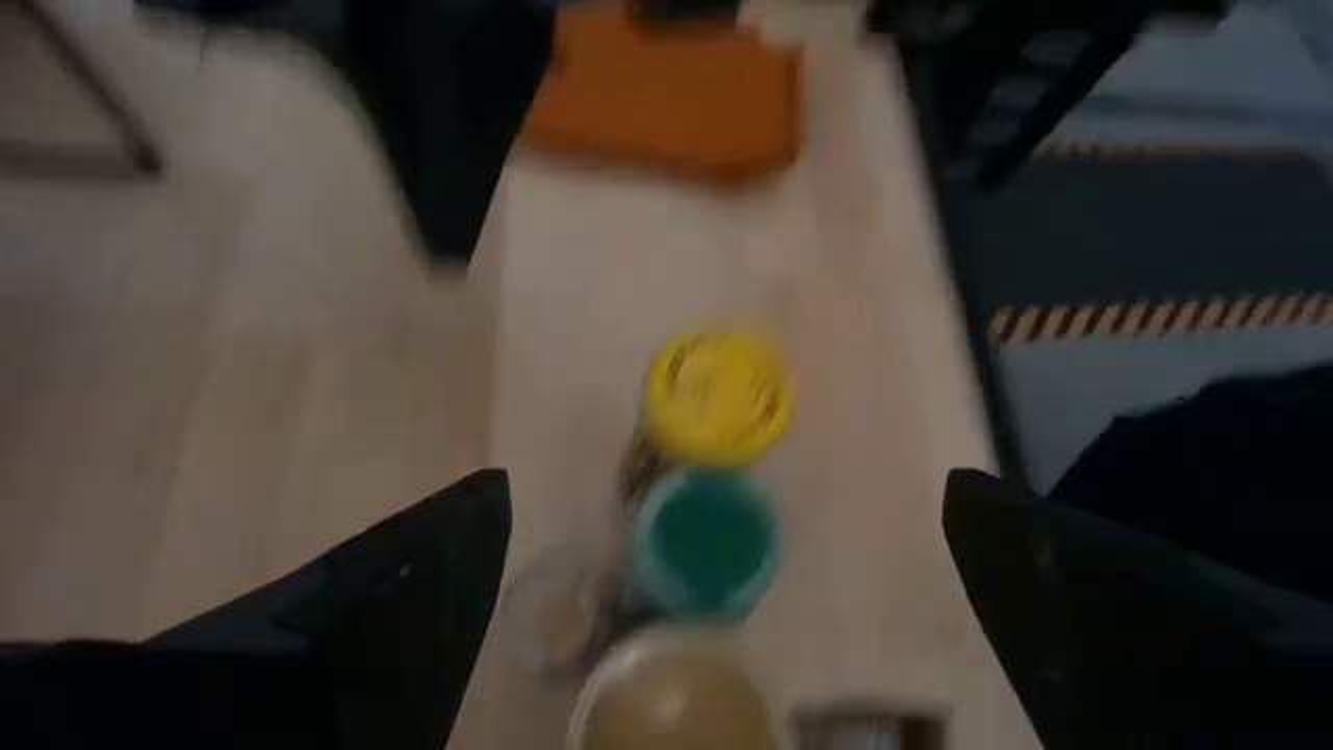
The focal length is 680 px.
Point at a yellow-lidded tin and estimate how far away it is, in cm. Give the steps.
Position in the image: (719, 392)
Endpoints: (642, 423), (791, 376)
Apparent span = √((791 − 642)² + (423 − 376)²) = 156 px
Real span ≈ 4.6 cm
Depth = focal length × real span ÷ apparent span = 680 × 4.6 ÷ 156 = 20.1 cm
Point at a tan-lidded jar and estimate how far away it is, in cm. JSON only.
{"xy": [671, 711], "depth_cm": 16.2}
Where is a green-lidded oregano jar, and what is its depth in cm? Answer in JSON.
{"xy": [707, 540], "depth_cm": 18.4}
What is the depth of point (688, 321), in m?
0.334
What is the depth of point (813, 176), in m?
0.383
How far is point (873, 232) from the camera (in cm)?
37.3
